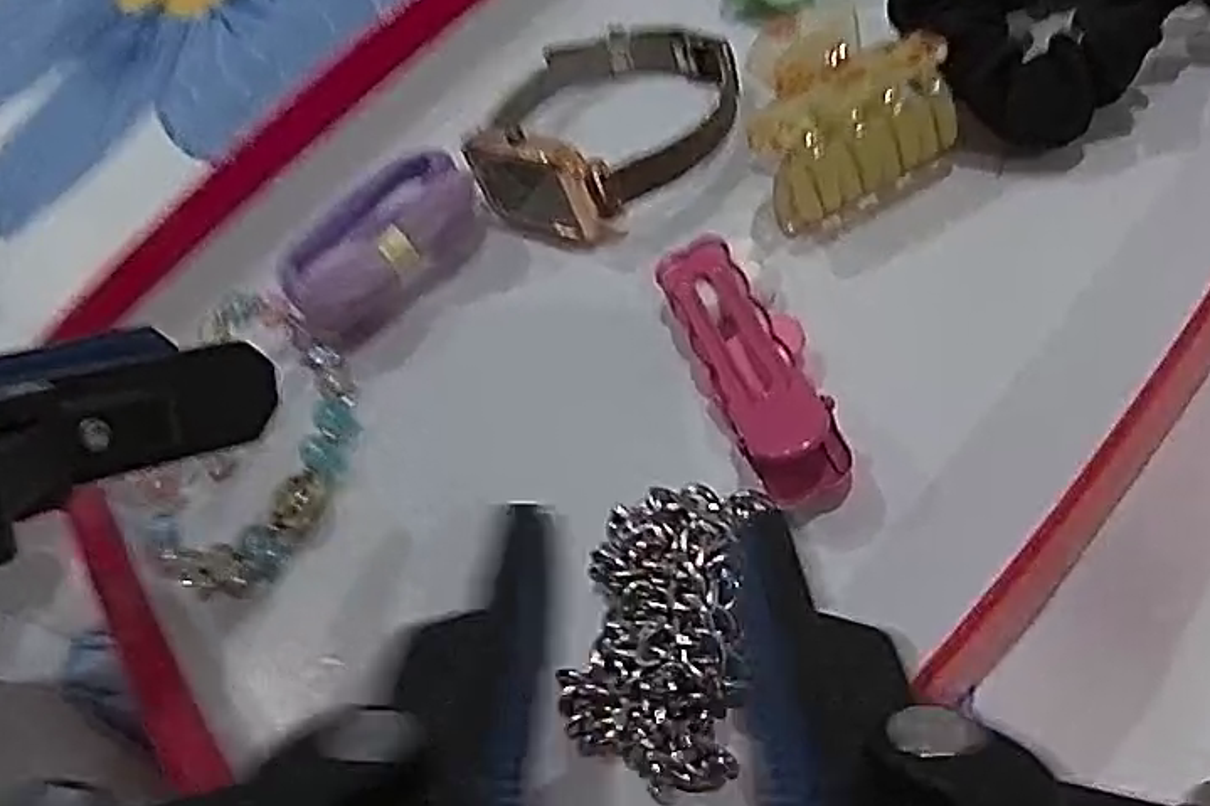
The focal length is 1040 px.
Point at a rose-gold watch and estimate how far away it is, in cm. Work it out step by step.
Location: (547, 189)
Edge pixels: (492, 211), (714, 35)
Size in pixels = √((714 − 492)² + (211 − 35)²) = 283 px
True size ≈ 6.5 cm
Depth = focal length × true size / size in pixels = 1040 × 6.5 / 283 = 23.9 cm
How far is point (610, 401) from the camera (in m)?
0.20
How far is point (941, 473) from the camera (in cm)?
16.0
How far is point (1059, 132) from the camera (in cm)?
18.3
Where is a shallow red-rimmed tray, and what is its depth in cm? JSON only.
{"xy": [1007, 334], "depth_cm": 17.1}
